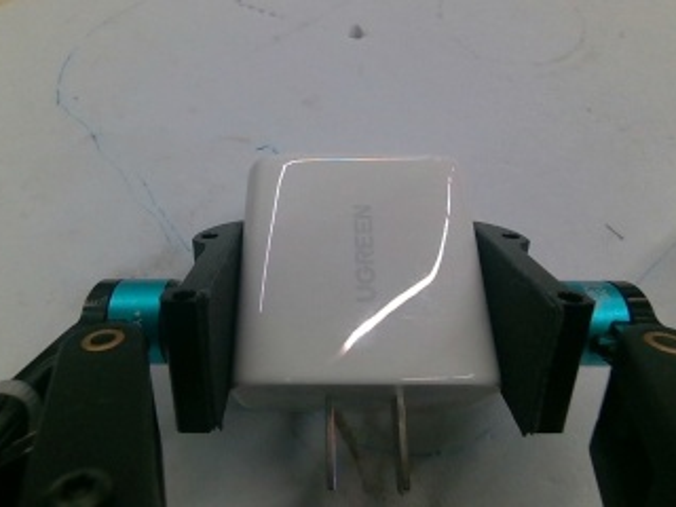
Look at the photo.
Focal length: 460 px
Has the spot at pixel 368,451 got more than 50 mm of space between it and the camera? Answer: Yes.
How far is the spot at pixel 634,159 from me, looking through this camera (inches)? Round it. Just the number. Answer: 5
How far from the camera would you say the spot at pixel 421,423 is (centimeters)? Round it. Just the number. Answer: 10
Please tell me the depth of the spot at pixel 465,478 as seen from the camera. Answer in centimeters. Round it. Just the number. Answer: 9
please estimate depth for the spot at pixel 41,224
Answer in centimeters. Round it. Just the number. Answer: 12
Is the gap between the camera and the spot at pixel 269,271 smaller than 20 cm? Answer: Yes.
